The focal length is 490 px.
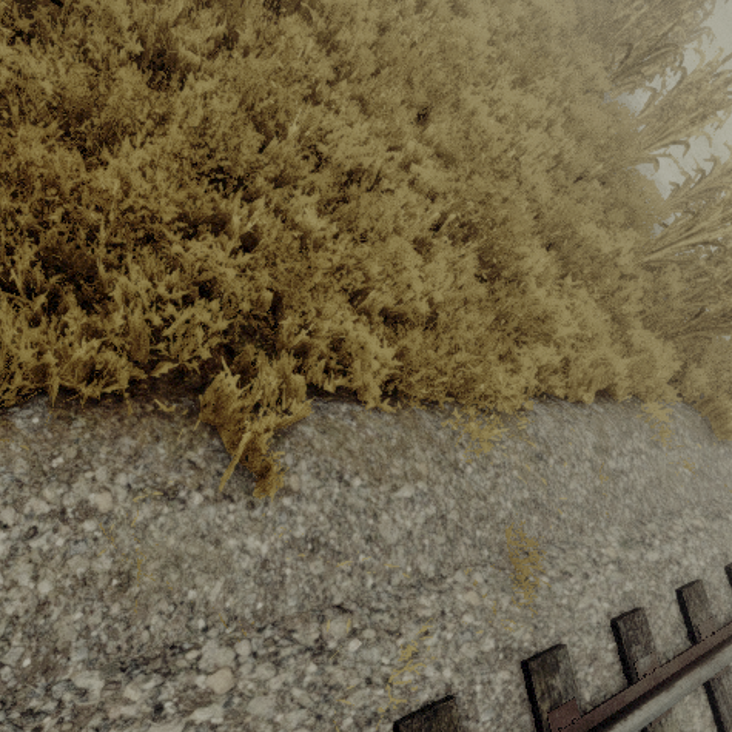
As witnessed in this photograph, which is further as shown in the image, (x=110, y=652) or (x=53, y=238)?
(x=53, y=238)

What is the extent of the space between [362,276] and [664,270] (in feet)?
17.1

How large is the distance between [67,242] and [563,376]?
4511mm

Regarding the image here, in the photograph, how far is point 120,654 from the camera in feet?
6.84

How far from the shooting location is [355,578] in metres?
2.85

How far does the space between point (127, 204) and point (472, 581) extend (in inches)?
122

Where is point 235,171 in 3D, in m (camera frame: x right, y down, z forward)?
(-1.06, -1.56, 3.84)

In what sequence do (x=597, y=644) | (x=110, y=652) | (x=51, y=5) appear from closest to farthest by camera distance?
(x=110, y=652), (x=51, y=5), (x=597, y=644)

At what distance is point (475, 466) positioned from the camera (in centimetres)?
372

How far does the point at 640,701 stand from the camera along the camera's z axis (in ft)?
11.3

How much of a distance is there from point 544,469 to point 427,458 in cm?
126

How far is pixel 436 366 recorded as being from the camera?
364cm

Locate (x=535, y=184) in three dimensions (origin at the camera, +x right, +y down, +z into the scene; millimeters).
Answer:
(1970, -2145, 5891)

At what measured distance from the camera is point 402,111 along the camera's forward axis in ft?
15.3

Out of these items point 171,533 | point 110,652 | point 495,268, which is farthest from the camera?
point 495,268

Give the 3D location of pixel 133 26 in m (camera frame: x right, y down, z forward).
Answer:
(-1.69, -2.46, 3.40)

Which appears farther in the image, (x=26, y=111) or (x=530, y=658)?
(x=530, y=658)

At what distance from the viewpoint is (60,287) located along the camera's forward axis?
263cm

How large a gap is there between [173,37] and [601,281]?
16.4 feet

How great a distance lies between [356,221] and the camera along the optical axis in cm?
401

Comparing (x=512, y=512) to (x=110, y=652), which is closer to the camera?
(x=110, y=652)

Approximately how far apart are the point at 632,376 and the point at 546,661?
3.82 m

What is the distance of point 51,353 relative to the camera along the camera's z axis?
8.10ft
